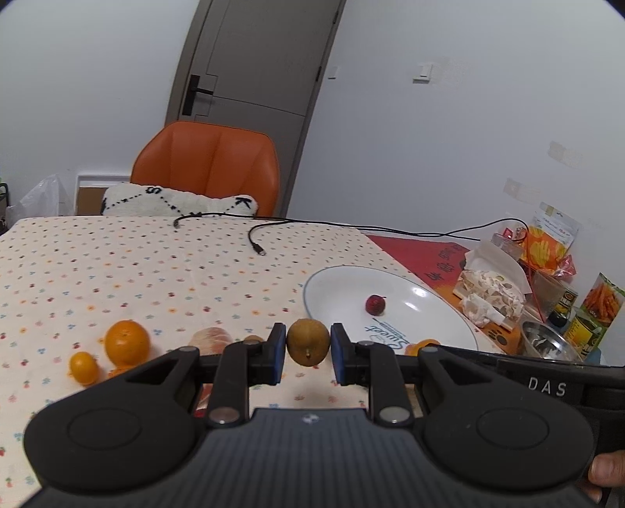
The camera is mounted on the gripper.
Which is the closer of the two, the surface at <348, 76> or the surface at <420, 371>? The surface at <420, 371>.
What's the z-distance of the surface at <298, 163> from the camera? Use meters. 1.83 metres.
Give the depth of the surface at <281, 15> relative to the camera. Use meters. 1.26 metres.
Give me the range from the camera to the surface at <344, 96>. Use meters. 1.42 metres.
If I'm looking through this camera, how far away is the surface at <257, 348>? Use meters. 0.11 metres.
quick q: the surface at <308, 124> under 1 metre from the cam? No.
How much is the distance from the surface at <344, 96> to the surface at <281, 15>? Use meters. 0.67 metres.
